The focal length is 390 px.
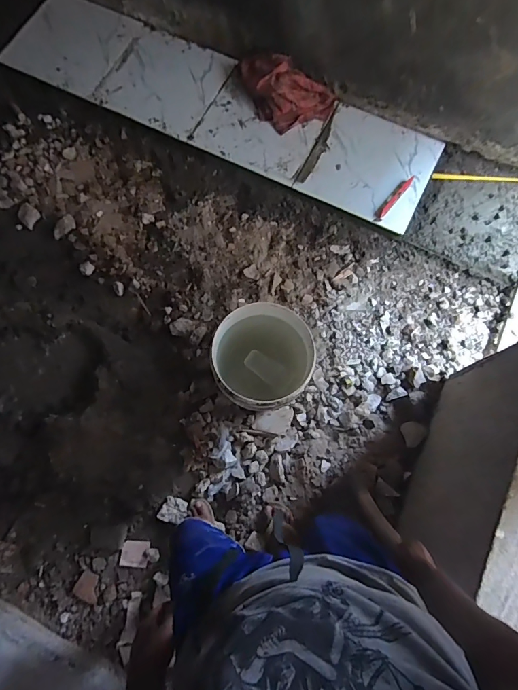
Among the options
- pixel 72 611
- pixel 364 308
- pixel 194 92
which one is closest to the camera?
pixel 72 611

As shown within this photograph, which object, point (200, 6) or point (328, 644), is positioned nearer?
point (328, 644)

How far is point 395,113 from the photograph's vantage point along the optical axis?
1.680 m

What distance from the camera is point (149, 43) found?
6.122ft

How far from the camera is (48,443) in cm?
130.7

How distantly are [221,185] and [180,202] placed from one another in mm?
195

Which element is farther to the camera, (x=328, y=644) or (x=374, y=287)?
(x=374, y=287)

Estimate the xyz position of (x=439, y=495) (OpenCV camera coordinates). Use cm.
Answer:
(50.9, 42.6, 108.4)

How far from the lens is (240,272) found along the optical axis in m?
1.637

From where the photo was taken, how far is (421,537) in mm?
1052

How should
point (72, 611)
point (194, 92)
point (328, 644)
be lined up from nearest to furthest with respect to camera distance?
1. point (328, 644)
2. point (72, 611)
3. point (194, 92)

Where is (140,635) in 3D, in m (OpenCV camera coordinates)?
(-0.177, 0.435, 0.566)

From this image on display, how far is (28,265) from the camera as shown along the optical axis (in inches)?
65.39

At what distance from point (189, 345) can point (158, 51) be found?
4.525ft

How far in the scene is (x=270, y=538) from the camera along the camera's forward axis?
1.317 metres

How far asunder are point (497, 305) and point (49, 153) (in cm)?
202.7

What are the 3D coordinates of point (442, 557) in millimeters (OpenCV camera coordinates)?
(441, 512, 917)

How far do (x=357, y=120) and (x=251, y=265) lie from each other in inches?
30.90

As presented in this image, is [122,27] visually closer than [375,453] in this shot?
No

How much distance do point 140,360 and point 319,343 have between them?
693 mm

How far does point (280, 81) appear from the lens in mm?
1647

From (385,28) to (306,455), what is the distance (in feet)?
4.932

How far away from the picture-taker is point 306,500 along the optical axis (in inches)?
53.71
